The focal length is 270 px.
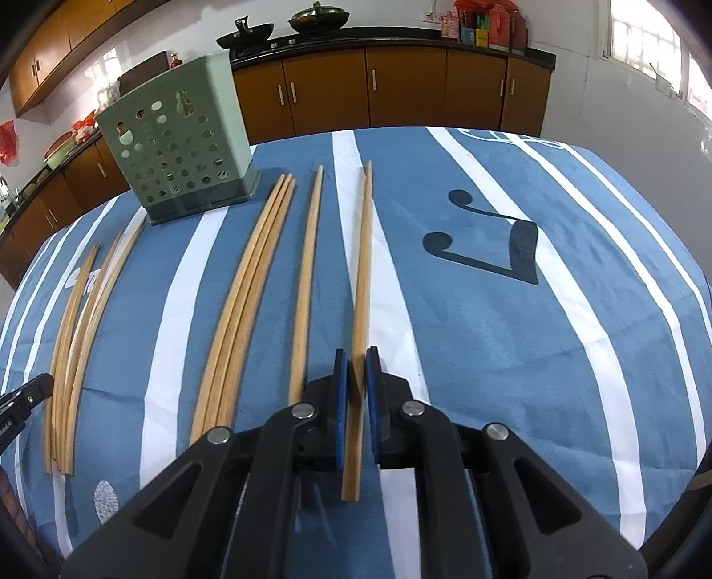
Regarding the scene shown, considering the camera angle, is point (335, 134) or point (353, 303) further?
point (335, 134)

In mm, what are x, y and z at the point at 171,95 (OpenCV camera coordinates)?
(-143, -152, 135)

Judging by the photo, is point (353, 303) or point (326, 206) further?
point (326, 206)

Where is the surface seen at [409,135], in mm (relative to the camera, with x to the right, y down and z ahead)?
(71, -201, 309)

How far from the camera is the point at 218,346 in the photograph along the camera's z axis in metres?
0.135

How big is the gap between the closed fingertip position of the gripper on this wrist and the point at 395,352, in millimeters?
21

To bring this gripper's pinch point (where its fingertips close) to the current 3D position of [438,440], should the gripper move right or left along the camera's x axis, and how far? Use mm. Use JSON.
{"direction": "right", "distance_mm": 20}

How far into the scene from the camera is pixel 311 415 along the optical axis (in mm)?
72

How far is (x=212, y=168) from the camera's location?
20.1 cm

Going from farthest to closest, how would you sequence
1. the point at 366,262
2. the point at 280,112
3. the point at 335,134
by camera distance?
1. the point at 280,112
2. the point at 335,134
3. the point at 366,262

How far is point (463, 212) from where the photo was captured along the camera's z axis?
7.91 inches

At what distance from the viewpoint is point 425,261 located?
169 mm

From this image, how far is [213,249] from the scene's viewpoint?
194 millimetres

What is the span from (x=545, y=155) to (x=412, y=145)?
211 millimetres

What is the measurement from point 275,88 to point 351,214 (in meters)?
1.220

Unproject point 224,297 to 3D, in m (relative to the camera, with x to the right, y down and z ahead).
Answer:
(-0.084, 0.004, 0.163)

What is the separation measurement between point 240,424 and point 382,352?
0.080 m

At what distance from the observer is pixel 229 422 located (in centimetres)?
11.3

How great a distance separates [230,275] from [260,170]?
15.7 cm

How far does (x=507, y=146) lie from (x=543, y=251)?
225 mm

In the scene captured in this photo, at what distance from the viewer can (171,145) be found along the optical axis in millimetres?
172

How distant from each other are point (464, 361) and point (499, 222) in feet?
0.413

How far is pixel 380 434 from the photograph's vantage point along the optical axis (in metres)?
0.068

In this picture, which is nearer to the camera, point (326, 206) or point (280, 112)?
point (326, 206)

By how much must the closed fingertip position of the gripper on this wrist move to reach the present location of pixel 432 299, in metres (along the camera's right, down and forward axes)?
(0.043, -0.031, 0.022)

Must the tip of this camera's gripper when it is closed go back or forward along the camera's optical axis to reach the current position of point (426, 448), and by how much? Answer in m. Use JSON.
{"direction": "back", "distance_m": 0.071}

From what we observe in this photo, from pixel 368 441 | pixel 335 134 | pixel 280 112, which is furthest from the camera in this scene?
pixel 280 112
